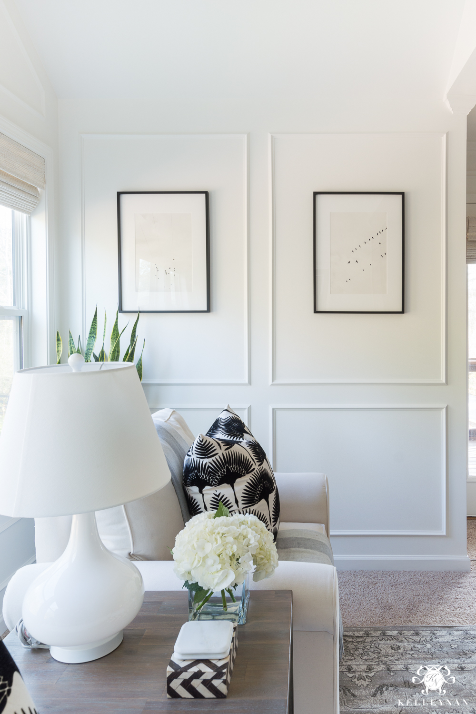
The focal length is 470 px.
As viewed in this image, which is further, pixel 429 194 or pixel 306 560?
pixel 429 194

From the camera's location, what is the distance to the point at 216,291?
103 inches

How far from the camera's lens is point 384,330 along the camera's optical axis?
2617mm

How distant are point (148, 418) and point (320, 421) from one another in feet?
6.06

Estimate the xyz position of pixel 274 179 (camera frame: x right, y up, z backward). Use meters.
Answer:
(0.20, 0.97, -2.59)

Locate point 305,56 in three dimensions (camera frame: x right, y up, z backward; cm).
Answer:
(34, 153, -241)

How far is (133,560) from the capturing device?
1.29 meters

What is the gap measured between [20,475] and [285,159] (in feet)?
7.53

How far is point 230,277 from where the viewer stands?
2.62m

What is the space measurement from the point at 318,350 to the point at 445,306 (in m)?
0.74

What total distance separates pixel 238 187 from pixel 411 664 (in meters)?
2.35

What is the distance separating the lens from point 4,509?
0.77 meters

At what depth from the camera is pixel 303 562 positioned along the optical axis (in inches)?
54.9

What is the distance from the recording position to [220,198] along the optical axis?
103 inches

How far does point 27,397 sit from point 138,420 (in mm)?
195

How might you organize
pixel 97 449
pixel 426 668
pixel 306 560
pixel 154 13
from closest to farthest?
pixel 97 449 < pixel 306 560 < pixel 426 668 < pixel 154 13

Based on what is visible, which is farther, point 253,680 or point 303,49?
point 303,49

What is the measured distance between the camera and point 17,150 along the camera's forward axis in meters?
2.21

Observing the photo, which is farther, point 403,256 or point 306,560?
point 403,256

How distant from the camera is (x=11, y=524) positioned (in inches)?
87.5

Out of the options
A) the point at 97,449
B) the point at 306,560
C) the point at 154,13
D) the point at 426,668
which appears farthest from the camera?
the point at 154,13

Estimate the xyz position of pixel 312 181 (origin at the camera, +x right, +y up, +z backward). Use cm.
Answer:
(41, 96, -259)

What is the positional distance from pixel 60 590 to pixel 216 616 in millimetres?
338
